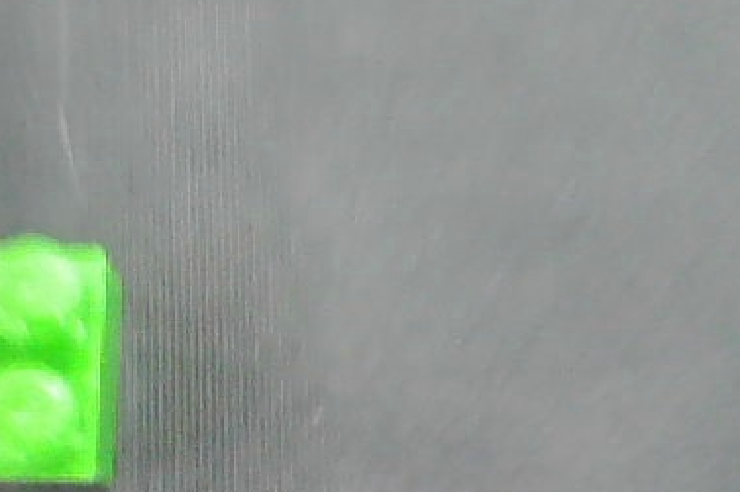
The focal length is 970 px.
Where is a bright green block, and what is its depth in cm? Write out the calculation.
Pixel: (48, 391)
Edges: (40, 481), (50, 240)
Size in the image = √((50 − 40)² + (481 − 240)²) = 241 px
Physical size ≈ 6.2 cm
Depth = focal length × physical size ÷ size in the image = 970 × 6.2 ÷ 241 = 25.0 cm
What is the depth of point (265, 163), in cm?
30.0
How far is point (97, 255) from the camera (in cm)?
26.3
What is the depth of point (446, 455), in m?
0.29
